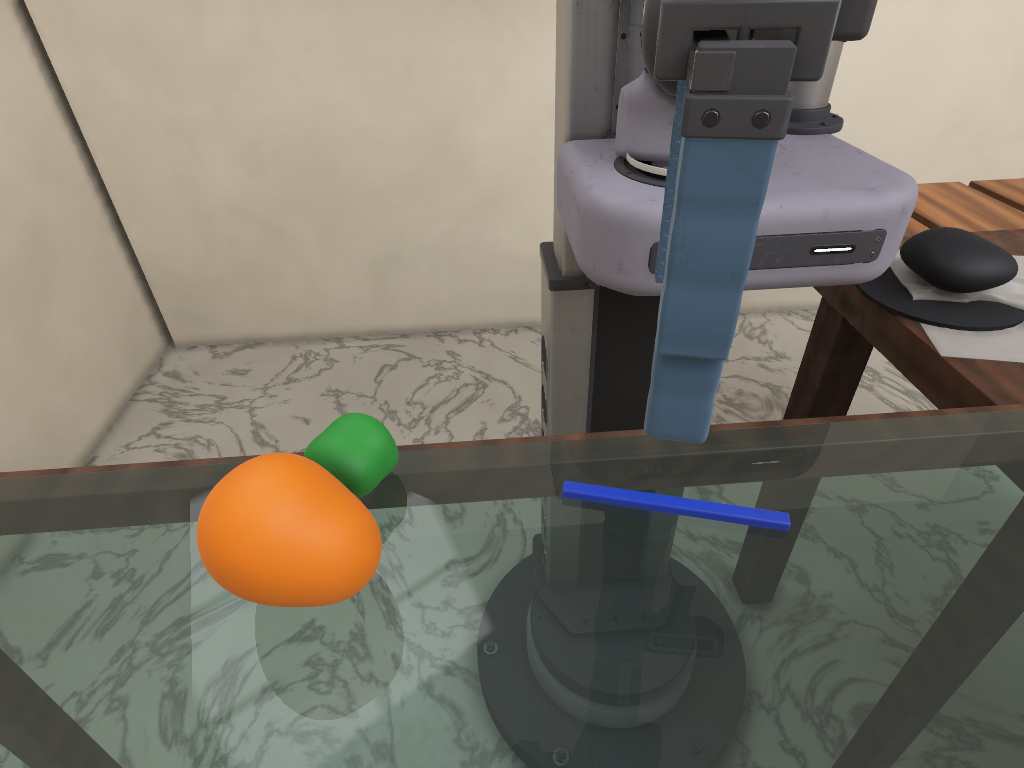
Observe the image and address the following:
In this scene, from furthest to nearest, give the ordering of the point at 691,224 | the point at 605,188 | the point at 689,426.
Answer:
the point at 605,188 > the point at 689,426 > the point at 691,224

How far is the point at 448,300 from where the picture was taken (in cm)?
198.7

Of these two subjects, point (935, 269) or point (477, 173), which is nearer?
point (935, 269)

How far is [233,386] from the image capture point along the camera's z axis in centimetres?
183.0

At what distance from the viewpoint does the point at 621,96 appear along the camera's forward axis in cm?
49.4

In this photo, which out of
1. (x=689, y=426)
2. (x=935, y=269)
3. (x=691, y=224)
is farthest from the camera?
(x=935, y=269)

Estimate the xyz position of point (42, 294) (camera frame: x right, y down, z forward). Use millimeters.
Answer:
(-1166, -222, 1467)

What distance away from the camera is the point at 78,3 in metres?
1.438

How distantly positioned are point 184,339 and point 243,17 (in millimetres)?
1031

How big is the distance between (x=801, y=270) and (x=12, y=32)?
6.172 feet

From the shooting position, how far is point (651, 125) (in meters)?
0.496

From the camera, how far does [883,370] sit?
179.8cm

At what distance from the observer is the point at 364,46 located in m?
1.532

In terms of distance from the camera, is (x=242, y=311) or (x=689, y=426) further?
(x=242, y=311)

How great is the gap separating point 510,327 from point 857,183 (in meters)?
1.624

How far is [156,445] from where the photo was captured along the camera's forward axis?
162.0 cm

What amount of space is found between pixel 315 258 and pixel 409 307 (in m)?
0.333

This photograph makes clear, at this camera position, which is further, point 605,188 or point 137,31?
point 137,31

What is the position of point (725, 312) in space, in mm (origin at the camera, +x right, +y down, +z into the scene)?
(70, -24, 195)

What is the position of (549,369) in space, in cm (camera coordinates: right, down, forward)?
(4.9, -1.9, 76.9)

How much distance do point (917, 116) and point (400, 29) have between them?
1.496 metres

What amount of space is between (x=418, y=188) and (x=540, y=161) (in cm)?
37.0

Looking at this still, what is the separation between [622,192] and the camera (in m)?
0.463
